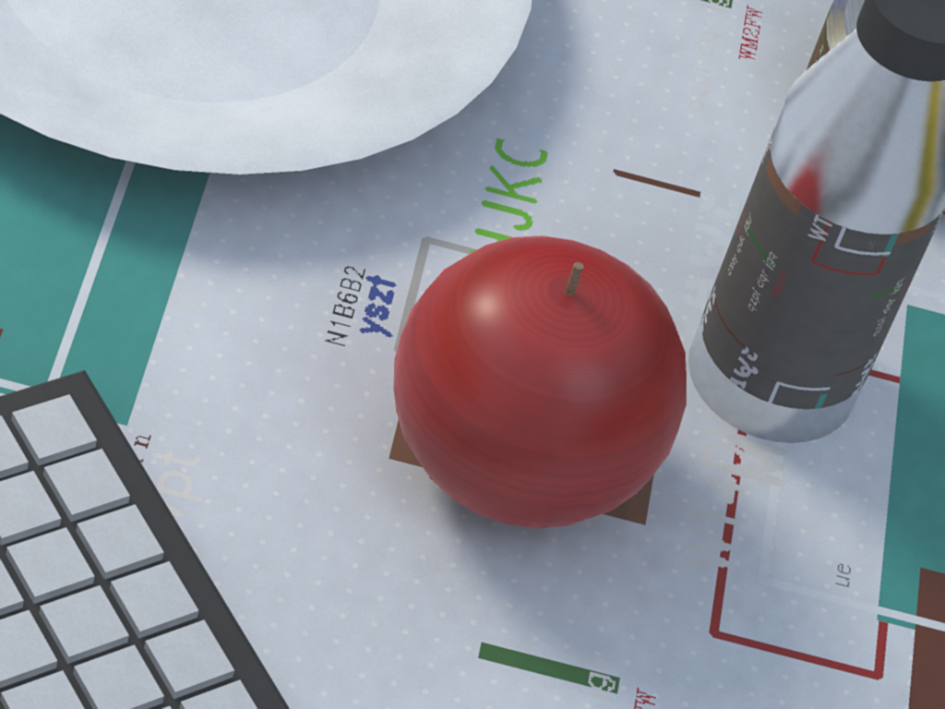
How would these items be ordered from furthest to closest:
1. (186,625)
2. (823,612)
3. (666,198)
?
(666,198) > (823,612) > (186,625)

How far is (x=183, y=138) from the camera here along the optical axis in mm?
837

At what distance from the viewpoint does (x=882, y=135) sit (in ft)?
2.441

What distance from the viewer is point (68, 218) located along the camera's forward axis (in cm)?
82.8

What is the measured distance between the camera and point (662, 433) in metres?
0.757

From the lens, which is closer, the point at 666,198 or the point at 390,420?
the point at 390,420

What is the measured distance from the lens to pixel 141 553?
2.423 feet

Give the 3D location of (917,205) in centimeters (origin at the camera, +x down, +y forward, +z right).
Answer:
(-3.8, 75.7, 11.3)

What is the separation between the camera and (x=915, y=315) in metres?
0.868

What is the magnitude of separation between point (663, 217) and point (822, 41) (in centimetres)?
7.7

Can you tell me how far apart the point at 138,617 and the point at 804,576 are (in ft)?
0.603

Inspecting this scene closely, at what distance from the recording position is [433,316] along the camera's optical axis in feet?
2.482

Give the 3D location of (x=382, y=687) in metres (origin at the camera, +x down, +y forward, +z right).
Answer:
(0.083, 0.748, -0.023)

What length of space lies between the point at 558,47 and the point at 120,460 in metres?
0.226

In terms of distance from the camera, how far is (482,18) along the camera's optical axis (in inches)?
35.01

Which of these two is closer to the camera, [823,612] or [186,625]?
[186,625]

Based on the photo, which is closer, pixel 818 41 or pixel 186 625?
pixel 186 625

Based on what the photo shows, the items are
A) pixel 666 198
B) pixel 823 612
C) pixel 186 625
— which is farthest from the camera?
pixel 666 198

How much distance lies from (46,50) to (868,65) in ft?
0.830

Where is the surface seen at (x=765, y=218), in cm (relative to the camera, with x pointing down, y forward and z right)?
(-3.5, 77.9, 7.6)

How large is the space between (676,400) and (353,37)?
0.624 ft

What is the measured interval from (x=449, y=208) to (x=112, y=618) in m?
0.190

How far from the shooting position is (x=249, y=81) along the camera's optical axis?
2.858 ft
